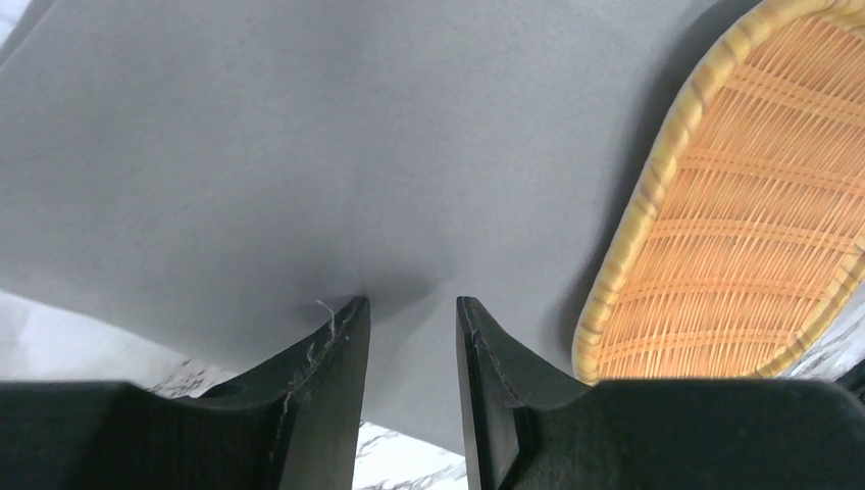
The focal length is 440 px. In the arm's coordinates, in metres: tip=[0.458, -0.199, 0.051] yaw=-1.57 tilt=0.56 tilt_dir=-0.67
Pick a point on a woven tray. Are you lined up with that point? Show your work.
Woven tray: pixel (730, 275)
Spot straight below the gripper: (397, 279)
Offset right in the image ≈ 0.183 m
Offset up in the image ≈ -0.029 m
Image right, in the arm's axes = (cos(yaw), sin(yaw)) = (cos(-1.57), sin(-1.57)) = (0.001, -1.000)
Image up, in the arm's axes = (-sin(yaw), cos(yaw)) = (1.000, 0.001)
Move = offset right * image right + offset up * image up = 0.183 * (0.001, -1.000) + (-0.029) * (1.000, 0.001) = (-0.029, -0.183) m
New position = tip + move = (0.458, -0.199) + (-0.029, -0.183) = (0.429, -0.382) m
Distance to move = sqrt((-0.029)^2 + (-0.183)^2) = 0.185 m
Lined up (within 0.02 m)? 0.185 >= 0.02, so no
